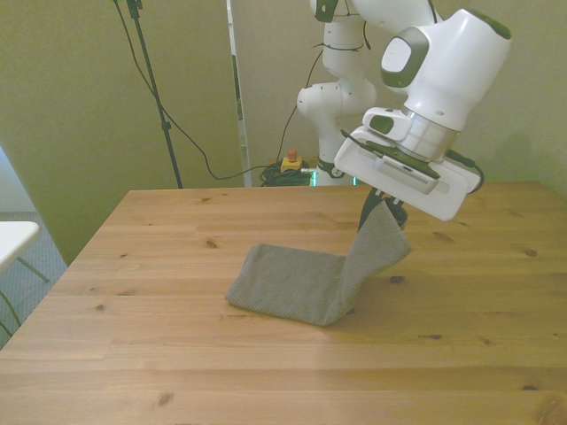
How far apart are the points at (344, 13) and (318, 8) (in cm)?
6.0
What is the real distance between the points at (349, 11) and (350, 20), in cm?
3.2
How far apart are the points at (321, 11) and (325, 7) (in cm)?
1.3
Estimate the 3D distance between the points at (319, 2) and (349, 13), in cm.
7.4
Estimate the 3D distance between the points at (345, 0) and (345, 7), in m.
0.018
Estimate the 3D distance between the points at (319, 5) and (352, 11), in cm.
7.5
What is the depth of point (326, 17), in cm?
80.2
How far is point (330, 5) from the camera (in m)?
0.771
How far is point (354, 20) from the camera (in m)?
0.823
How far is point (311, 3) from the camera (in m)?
0.801
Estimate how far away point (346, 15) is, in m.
0.799
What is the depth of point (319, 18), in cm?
81.1
